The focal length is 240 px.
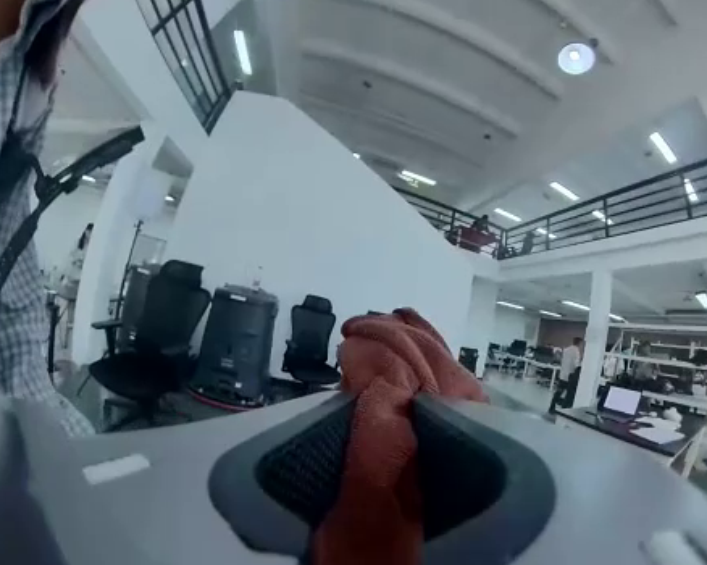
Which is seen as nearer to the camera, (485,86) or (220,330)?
(220,330)

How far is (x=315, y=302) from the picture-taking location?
8.107ft

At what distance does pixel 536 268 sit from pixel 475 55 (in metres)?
4.015

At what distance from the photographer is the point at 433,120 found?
459.2 cm

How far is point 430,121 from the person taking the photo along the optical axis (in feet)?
15.354

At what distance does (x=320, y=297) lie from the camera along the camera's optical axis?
2.493 metres

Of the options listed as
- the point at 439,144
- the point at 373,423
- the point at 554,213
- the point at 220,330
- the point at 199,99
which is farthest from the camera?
the point at 439,144

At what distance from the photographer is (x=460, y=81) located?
140.93 inches

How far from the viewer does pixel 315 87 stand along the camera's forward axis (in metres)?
4.556

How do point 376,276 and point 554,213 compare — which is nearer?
point 376,276

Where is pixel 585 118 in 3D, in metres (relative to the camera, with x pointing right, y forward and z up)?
(4.019, 2.600, 2.962)

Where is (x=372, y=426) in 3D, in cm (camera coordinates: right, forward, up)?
(0.6, 9.3, -6.1)

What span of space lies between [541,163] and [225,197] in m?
5.532

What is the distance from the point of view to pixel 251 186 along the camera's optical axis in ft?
8.014

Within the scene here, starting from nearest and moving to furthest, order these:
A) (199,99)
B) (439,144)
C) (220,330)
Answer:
(220,330) < (199,99) < (439,144)

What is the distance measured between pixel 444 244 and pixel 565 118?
3824mm

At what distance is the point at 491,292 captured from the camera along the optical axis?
5.144 meters

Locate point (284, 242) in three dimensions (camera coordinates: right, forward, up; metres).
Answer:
(-0.709, 2.467, 0.402)

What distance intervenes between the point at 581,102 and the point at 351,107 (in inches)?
190.80

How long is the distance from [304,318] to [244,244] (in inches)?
37.54

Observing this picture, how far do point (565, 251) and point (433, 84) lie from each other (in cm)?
399.9

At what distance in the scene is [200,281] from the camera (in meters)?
1.514

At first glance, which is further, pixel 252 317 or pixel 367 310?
pixel 367 310
